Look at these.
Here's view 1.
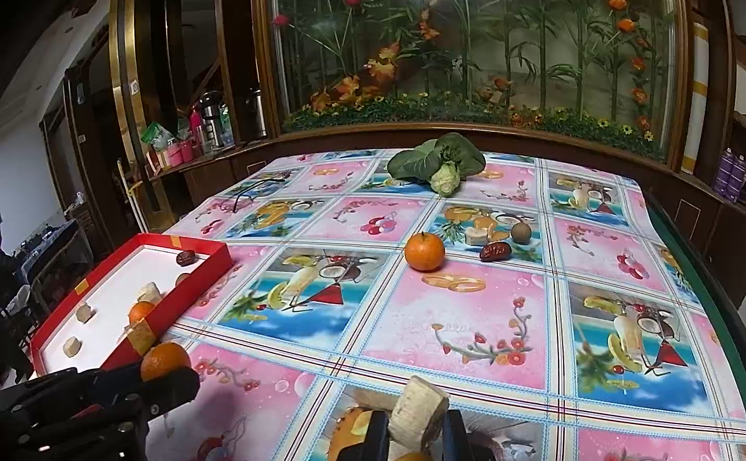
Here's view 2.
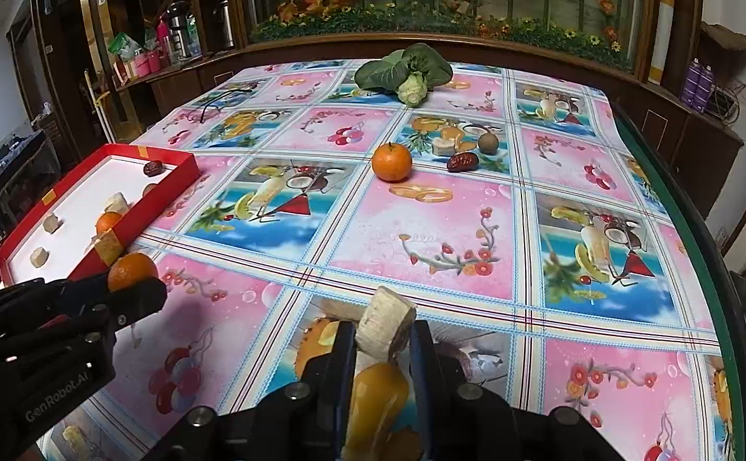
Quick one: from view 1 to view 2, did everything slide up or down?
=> Up
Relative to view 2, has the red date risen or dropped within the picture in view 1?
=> Dropped
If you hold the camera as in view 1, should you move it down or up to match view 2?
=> Down
